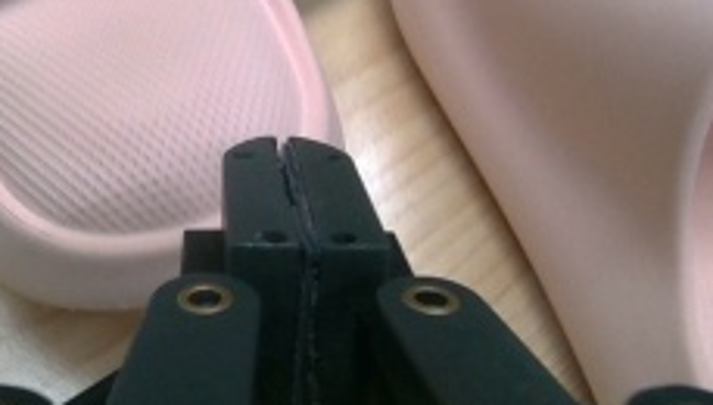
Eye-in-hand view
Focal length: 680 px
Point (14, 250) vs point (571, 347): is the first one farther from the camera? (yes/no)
No
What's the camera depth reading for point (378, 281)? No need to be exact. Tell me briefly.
I'd estimate 8 cm.
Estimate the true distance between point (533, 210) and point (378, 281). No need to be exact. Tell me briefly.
Straight line: 11 cm.
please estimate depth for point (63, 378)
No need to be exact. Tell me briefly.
Approximately 15 cm.
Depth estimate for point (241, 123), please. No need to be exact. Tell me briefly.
About 14 cm.
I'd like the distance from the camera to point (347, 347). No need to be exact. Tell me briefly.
8 cm from the camera.
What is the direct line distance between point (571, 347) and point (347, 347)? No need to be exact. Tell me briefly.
It's about 12 cm.
